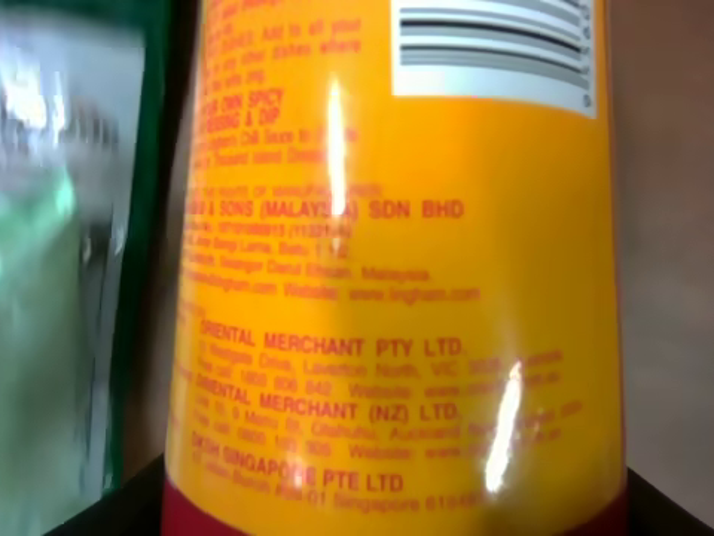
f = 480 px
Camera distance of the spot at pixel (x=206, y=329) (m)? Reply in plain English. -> The z-distance from the camera to the spot at pixel (x=206, y=329) is 0.06 metres.
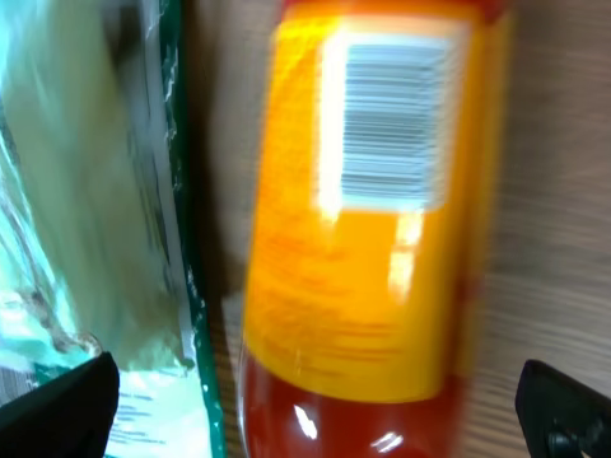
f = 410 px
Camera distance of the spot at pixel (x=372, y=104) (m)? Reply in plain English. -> The z-distance from the camera to the spot at pixel (x=372, y=104) is 0.07 metres.
